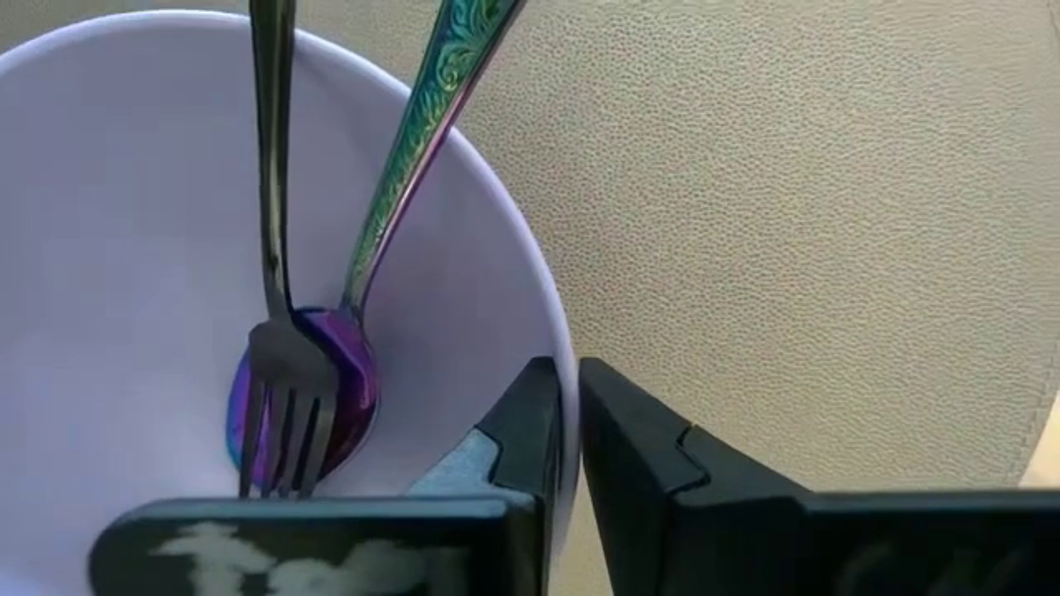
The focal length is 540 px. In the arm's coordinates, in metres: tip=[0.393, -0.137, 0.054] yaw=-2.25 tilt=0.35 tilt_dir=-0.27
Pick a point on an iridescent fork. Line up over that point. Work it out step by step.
Iridescent fork: pixel (270, 197)
Spot straight below the gripper: (589, 345)
Gap right in the picture: about -0.065 m
Gap up in the picture: about 0.039 m
Picture right, in the arm's axes = (cos(yaw), sin(yaw)) = (cos(-2.25), sin(-2.25)) = (-0.628, -0.778)
Picture up, in the arm's axes = (-sin(yaw), cos(yaw)) = (0.778, -0.628)
Move = gap right * picture right + gap up * picture up = -0.065 * (-0.628, -0.778) + 0.039 * (0.778, -0.628) = (0.071, 0.026) m
New position = tip + move = (0.393, -0.137) + (0.071, 0.026) = (0.464, -0.111) m
Distance to move = sqrt(0.071^2 + 0.026^2) = 0.076 m
Lined up to begin with (within 0.02 m)? 0.076 >= 0.02, so no
